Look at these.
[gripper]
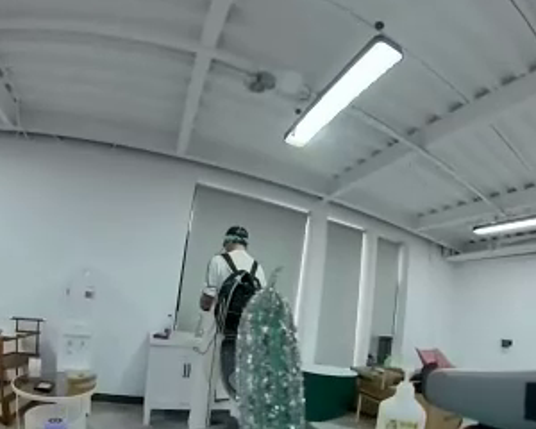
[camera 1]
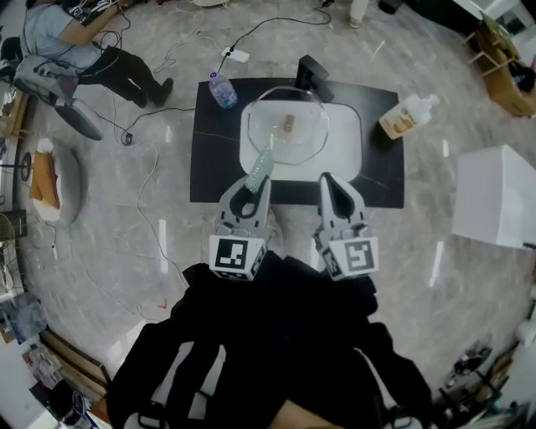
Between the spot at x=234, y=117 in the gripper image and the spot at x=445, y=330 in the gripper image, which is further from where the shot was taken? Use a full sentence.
Depth comparison of the spot at x=445, y=330 in the gripper image and the spot at x=234, y=117 in the gripper image: the farther is the spot at x=445, y=330 in the gripper image.

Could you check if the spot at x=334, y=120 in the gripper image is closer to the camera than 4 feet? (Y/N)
N

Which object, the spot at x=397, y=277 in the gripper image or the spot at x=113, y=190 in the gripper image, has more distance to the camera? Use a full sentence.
Between the spot at x=397, y=277 in the gripper image and the spot at x=113, y=190 in the gripper image, the object deeper in the scene is the spot at x=397, y=277 in the gripper image.

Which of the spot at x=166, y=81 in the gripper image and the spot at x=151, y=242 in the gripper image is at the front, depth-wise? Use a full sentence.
Weighing the spot at x=166, y=81 in the gripper image against the spot at x=151, y=242 in the gripper image for camera distance, the nearer is the spot at x=166, y=81 in the gripper image.

